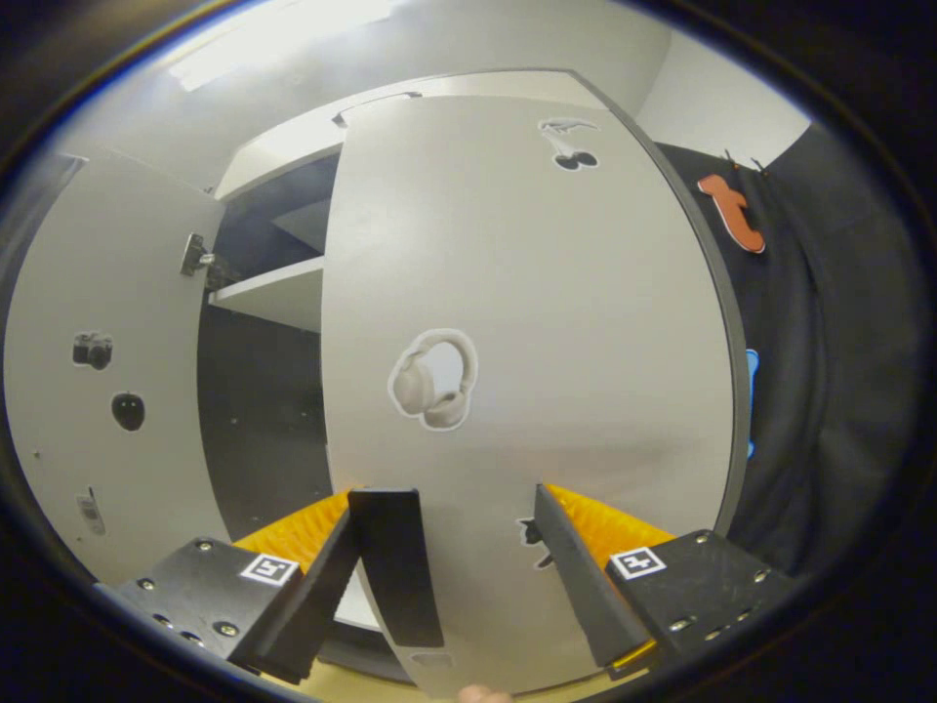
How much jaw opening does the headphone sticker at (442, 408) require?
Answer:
I'd estimate 44 millimetres.
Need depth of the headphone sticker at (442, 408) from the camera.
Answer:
It's about 162 millimetres away.
